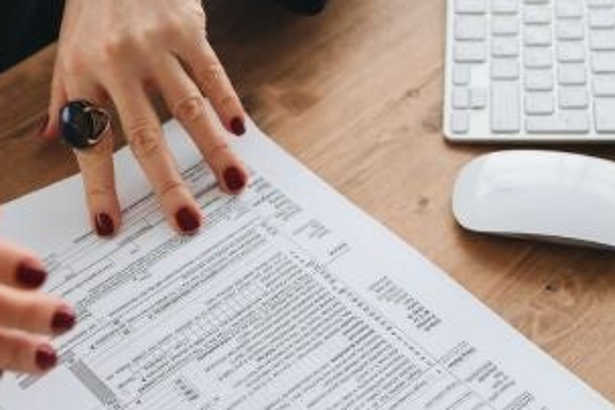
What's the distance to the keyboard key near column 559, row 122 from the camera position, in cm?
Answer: Roughly 81.5 cm from the viewpoint.
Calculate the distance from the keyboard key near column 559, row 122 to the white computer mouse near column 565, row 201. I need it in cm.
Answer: Estimated: 6.7 cm.
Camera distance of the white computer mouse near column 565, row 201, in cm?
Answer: It's about 76.8 cm away.
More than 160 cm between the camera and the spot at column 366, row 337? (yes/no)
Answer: no
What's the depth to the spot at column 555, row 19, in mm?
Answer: About 861 mm.
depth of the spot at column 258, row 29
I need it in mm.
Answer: Depth: 907 mm.
